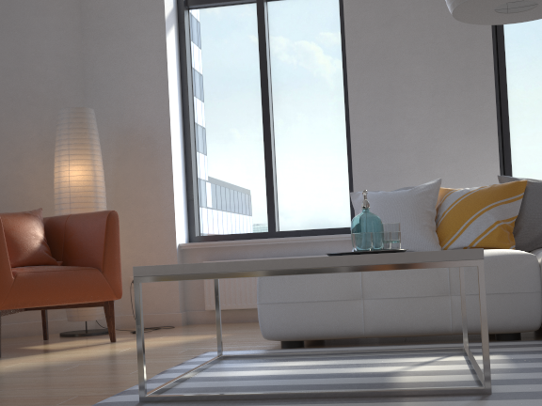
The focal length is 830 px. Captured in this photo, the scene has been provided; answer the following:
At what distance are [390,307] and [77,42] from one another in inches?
137

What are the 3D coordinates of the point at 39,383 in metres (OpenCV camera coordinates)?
(-0.92, 0.72, 3.28)

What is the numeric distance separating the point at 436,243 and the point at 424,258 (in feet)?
6.79

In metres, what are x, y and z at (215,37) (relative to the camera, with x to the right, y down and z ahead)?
(-0.43, -1.29, 6.58)

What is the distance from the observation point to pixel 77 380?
3338mm

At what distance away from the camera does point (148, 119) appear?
614 cm

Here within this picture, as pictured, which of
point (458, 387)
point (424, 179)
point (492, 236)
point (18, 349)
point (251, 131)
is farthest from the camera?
point (251, 131)

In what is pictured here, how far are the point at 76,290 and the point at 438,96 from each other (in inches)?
110

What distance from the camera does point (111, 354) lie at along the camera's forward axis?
14.0 feet

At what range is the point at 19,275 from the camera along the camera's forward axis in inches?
177

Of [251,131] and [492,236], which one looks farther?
[251,131]

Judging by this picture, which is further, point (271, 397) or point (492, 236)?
point (492, 236)

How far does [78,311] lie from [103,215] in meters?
0.93

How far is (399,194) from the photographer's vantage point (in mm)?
4725

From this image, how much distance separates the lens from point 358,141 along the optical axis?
587cm

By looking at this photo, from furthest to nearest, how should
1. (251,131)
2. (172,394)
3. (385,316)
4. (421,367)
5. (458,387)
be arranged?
(251,131)
(385,316)
(421,367)
(172,394)
(458,387)

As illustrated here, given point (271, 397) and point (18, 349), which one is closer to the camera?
point (271, 397)

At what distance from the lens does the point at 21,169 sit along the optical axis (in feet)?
19.4

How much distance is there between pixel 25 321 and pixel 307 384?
3.54 meters

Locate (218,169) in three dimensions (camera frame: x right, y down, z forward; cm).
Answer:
(-41, -26, 651)

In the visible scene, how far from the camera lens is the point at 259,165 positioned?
645 cm

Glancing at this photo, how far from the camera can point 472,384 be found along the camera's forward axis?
2627 millimetres

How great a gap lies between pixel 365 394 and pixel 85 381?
51.3 inches
